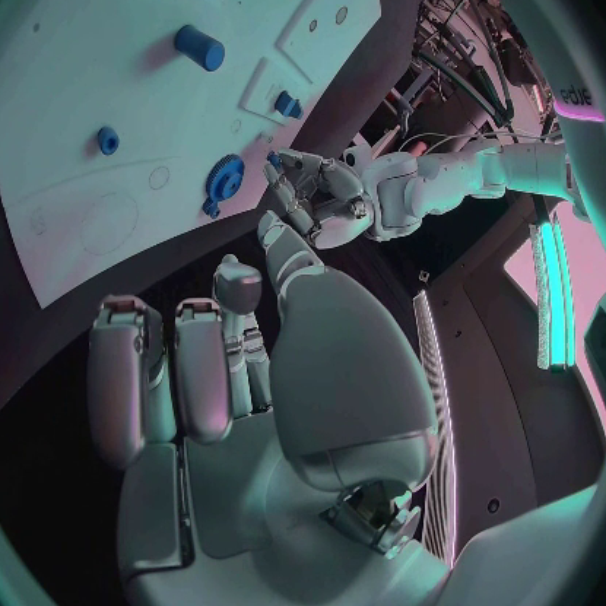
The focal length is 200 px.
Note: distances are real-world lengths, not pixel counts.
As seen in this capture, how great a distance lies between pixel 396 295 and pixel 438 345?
73.5 cm

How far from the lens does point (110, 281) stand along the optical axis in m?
0.170

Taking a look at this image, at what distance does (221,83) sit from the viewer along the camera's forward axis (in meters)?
0.127

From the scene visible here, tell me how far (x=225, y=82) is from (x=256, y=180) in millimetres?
196

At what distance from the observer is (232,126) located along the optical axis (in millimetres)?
183

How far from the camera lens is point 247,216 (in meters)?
0.420

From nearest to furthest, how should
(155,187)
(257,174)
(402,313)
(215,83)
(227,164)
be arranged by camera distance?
(215,83)
(155,187)
(227,164)
(257,174)
(402,313)

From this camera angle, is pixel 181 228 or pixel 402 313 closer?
pixel 181 228

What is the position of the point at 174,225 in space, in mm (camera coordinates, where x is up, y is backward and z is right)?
(82, -219, -169)

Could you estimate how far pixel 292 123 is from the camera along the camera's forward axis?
0.274 m

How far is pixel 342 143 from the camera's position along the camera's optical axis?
1.859 feet

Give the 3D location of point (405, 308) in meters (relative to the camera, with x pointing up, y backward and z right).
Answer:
(-0.065, -2.332, 1.292)

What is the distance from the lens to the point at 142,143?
107 mm

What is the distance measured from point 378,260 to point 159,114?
7.801 ft

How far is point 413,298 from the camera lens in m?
2.753

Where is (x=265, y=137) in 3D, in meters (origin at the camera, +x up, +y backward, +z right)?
(0.195, -0.249, -0.052)

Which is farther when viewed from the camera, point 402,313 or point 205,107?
point 402,313

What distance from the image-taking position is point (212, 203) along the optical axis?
0.798 feet

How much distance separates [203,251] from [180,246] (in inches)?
3.38

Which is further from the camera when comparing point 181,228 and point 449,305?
point 449,305

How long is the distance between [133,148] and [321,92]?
297 mm

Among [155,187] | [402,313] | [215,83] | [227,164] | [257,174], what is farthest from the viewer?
[402,313]

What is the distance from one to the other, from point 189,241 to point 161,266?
0.057m
